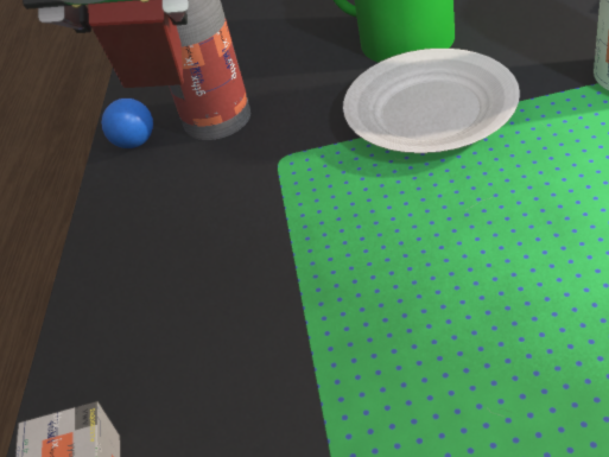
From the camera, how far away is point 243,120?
26.77 inches

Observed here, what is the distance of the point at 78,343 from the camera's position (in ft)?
1.760

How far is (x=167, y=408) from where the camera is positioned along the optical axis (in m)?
0.485

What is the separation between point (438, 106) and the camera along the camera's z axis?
646mm

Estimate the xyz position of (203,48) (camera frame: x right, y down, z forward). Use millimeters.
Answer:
(-79, -142, 617)

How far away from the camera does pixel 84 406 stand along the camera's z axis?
1.473 feet

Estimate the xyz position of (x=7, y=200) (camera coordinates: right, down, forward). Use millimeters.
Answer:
(-633, -61, 1690)

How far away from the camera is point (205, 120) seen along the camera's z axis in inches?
26.04

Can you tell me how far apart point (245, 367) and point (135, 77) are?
0.639ft

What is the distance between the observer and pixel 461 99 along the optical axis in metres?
0.648

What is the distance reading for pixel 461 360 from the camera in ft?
1.546

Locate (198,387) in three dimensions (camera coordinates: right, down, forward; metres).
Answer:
(-0.066, 0.099, 0.492)

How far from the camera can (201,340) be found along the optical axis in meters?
0.519
